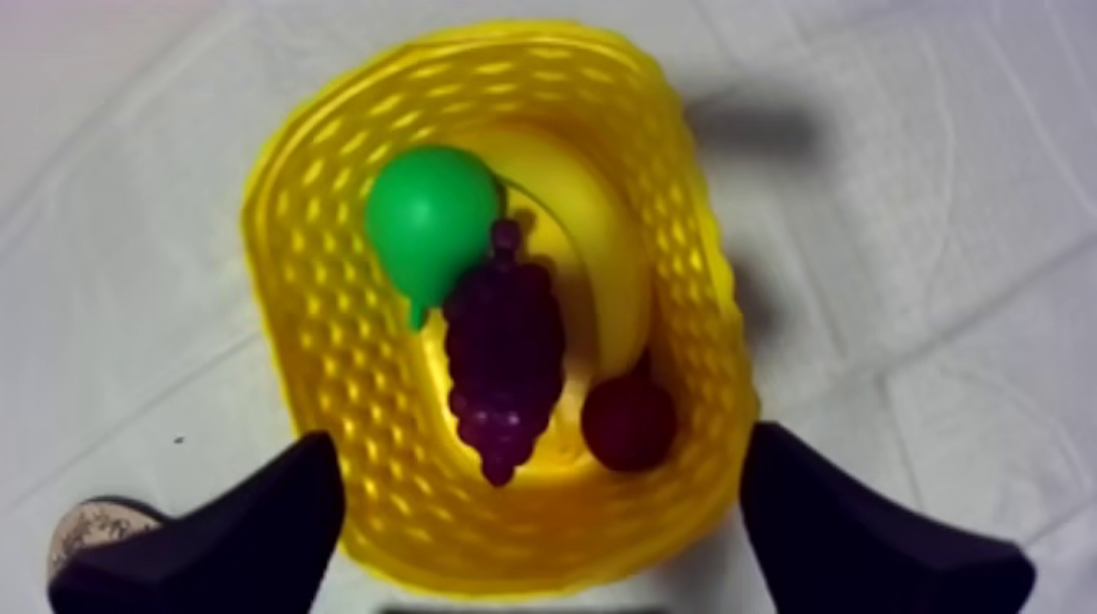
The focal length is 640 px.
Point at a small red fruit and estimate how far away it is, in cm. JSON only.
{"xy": [630, 422], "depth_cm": 28.3}
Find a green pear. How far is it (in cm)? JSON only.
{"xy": [428, 209], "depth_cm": 26.8}
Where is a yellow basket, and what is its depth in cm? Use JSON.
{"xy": [310, 245], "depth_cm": 25.8}
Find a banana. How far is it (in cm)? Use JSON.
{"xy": [604, 245], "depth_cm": 28.4}
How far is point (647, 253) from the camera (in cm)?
28.5
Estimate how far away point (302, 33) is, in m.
0.330
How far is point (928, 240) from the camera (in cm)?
29.6
